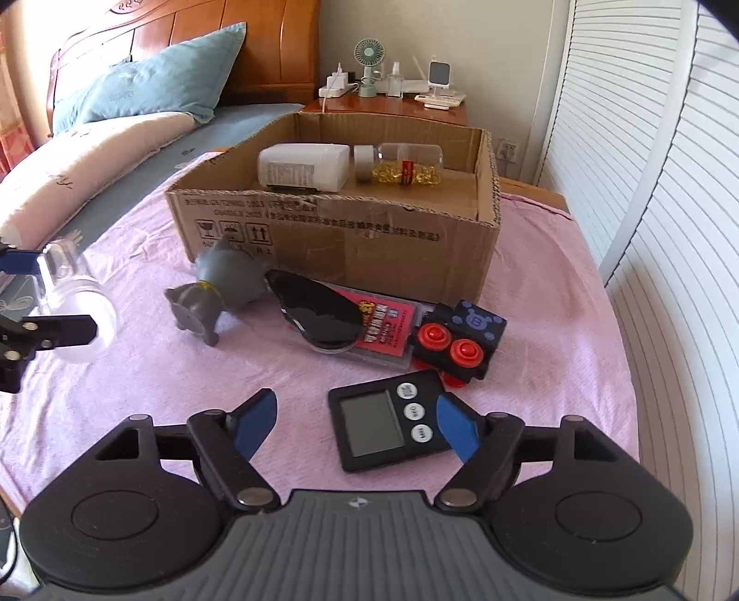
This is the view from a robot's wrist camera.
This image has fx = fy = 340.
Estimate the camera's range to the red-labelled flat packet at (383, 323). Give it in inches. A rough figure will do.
Approximately 9 inches.
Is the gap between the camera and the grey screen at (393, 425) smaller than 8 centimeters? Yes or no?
no
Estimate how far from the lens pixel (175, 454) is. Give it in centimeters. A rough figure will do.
It's 8 centimeters away.
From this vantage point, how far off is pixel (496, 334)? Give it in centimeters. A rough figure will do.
Pixel (496, 334) sits about 20 centimeters away.
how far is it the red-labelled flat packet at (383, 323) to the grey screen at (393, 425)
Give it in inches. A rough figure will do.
About 3 inches apart.
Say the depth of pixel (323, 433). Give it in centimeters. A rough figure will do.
Approximately 19 centimeters.
